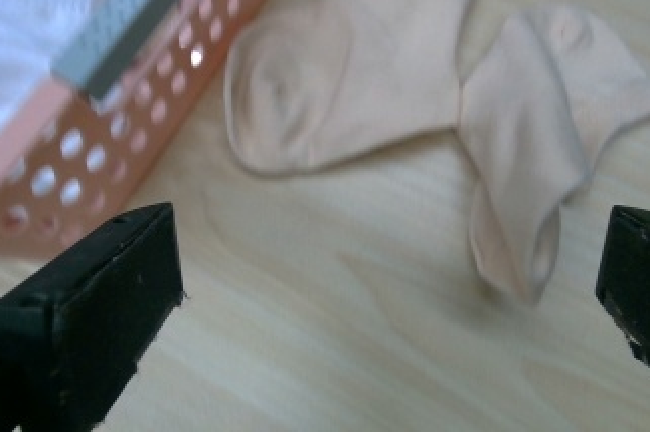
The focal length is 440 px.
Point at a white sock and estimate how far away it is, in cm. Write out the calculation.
Location: (343, 85)
Opposite edges: (226, 102), (460, 27)
Span in pixels = sqrt((460 - 226)**2 + (102 - 27)**2) = 246 px
Actual span ~ 12.1 cm
Distance from the camera = focal length * actual span / span in pixels = 440 * 12.1 / 246 = 21.6 cm
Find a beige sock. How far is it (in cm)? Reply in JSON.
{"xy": [550, 77], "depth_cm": 17.9}
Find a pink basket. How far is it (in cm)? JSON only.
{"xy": [53, 177], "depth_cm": 14.4}
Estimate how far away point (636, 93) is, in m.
0.205
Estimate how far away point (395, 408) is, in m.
0.172
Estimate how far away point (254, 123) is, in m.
0.205
